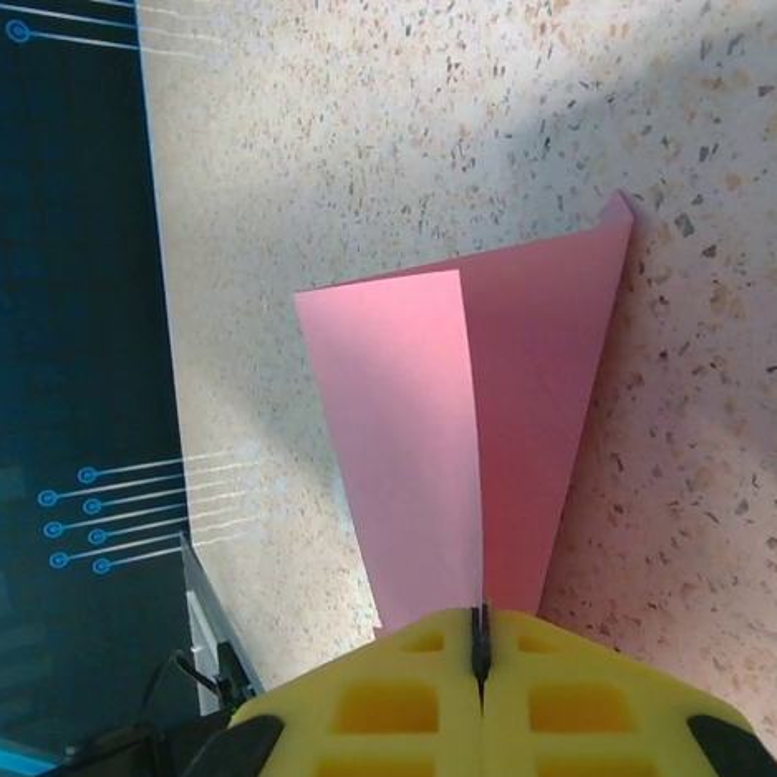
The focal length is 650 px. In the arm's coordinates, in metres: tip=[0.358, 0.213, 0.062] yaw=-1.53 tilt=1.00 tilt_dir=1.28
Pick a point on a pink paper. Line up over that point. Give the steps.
Pink paper: pixel (458, 416)
Where the gripper would land: (722, 553)
Offset right in the image ≈ -0.032 m
Offset up in the image ≈ 0.026 m
Image right, in the arm's axes = (cos(yaw), sin(yaw)) = (cos(-1.53), sin(-1.53)) = (0.041, -0.999)
Image up, in the arm's axes = (-sin(yaw), cos(yaw)) = (0.999, 0.041)
Move = offset right × image right + offset up × image up = -0.032 × (0.041, -0.999) + 0.026 × (0.999, 0.041) = (0.025, 0.033) m
Goal = tip + move = (0.358, 0.213) + (0.025, 0.033) = (0.383, 0.246) m
Distance to move = √(0.025² + 0.033²) = 0.041 m
Lined up before the move (within 0.02 m)? 0.041 ≥ 0.02, so no
